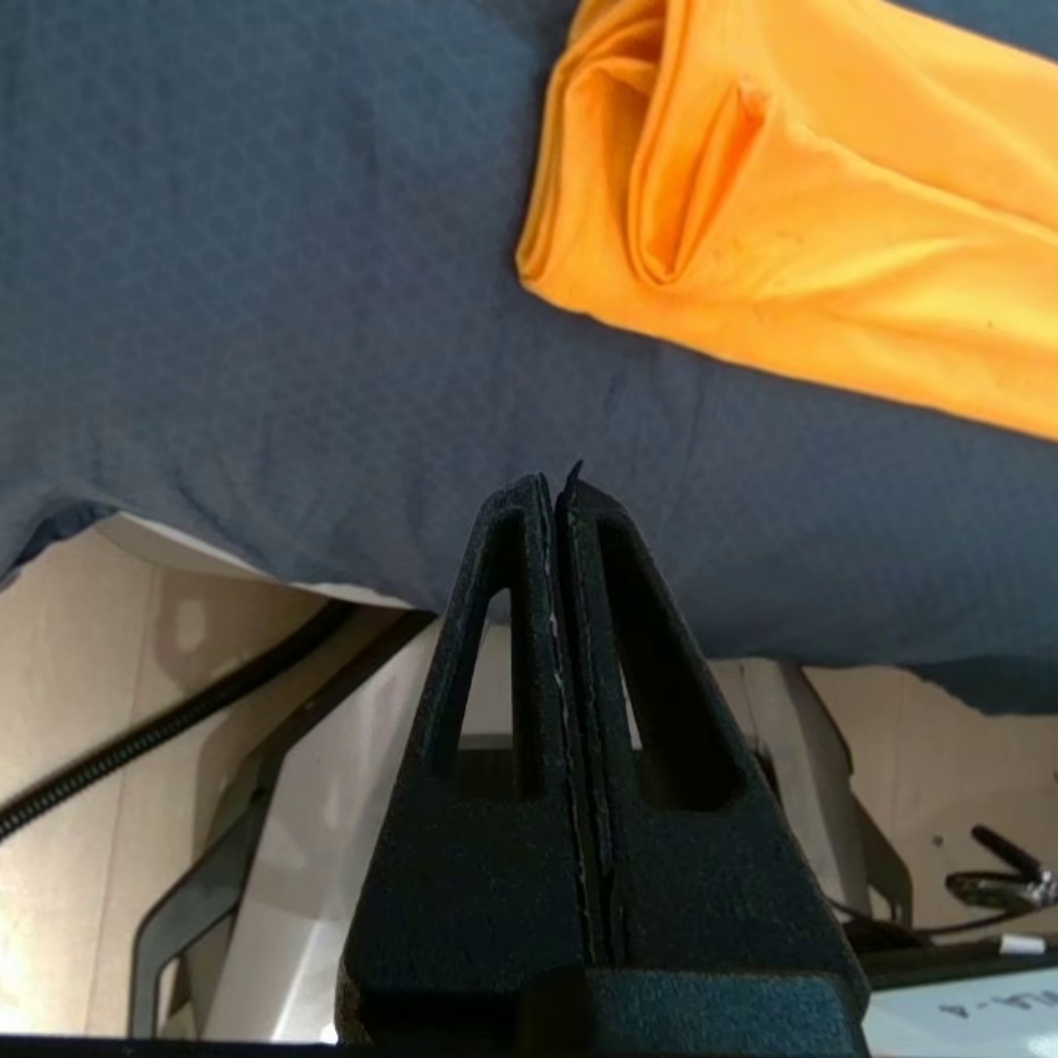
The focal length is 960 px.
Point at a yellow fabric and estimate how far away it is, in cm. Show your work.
Position in the image: (926, 222)
Edge pixels: (951, 412), (1036, 58)
Apparent size = sqrt((1036 - 951)^2 + (412 - 58)^2) = 364 px
Physical size: about 11.7 cm
Depth = focal length * physical size / apparent size = 960 * 11.7 / 364 = 30.9 cm
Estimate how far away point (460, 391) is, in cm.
30.2
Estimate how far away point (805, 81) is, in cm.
28.5
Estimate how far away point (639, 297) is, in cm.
28.9
